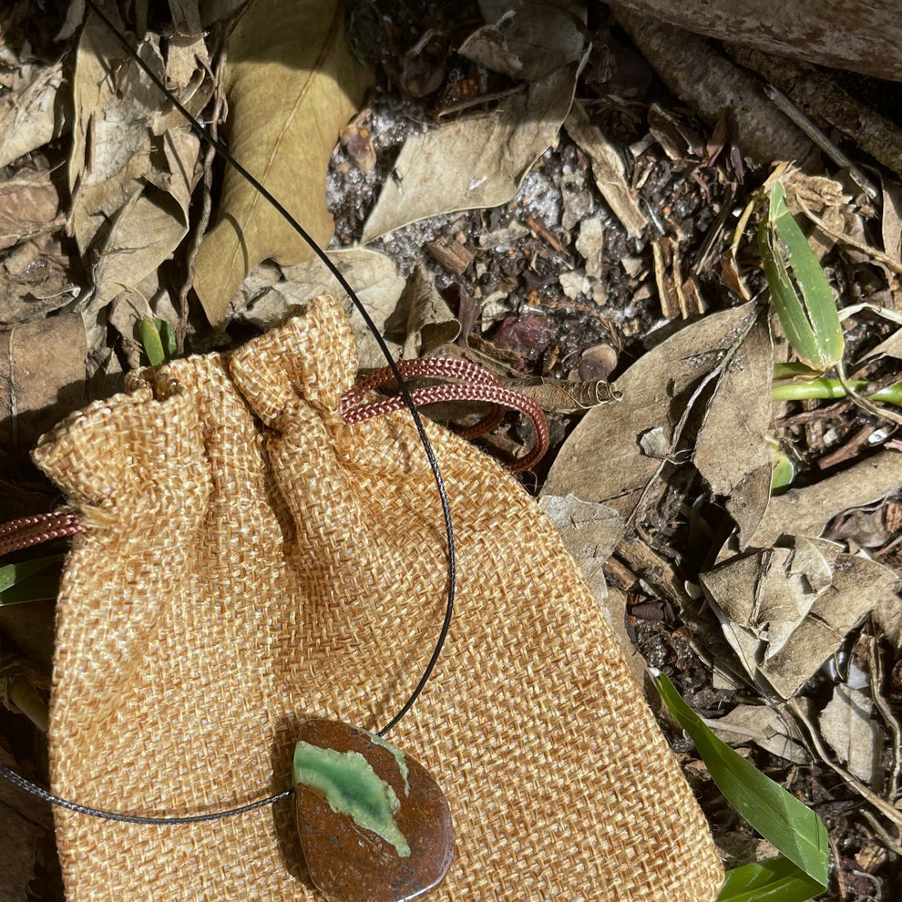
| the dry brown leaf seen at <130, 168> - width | 2.2 cm |
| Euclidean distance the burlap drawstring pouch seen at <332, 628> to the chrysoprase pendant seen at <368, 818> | 3.4 cm |
